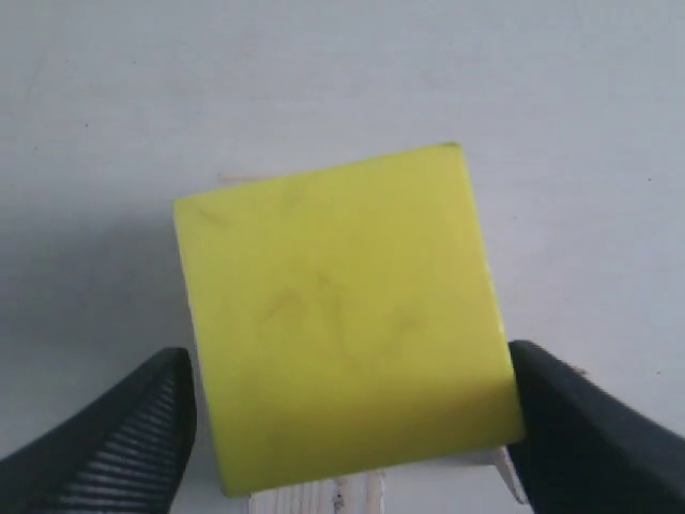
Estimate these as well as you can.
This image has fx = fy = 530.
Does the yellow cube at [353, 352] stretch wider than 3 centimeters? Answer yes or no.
yes
